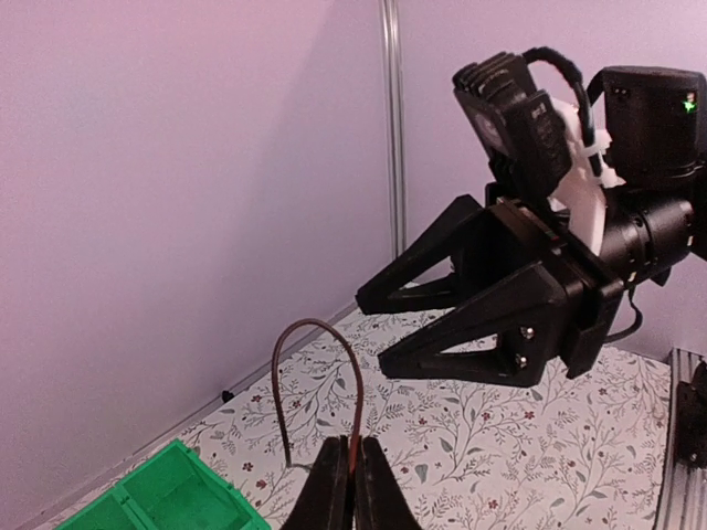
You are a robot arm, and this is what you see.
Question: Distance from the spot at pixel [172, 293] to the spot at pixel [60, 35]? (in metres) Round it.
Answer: 0.41 m.

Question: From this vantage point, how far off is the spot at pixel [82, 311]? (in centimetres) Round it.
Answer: 43 cm.

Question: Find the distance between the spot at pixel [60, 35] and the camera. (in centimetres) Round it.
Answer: 31 cm.

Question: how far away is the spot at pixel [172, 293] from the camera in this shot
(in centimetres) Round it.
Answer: 54 cm.

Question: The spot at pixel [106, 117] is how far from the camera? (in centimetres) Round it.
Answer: 39 cm.

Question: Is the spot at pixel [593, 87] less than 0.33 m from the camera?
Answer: Yes.

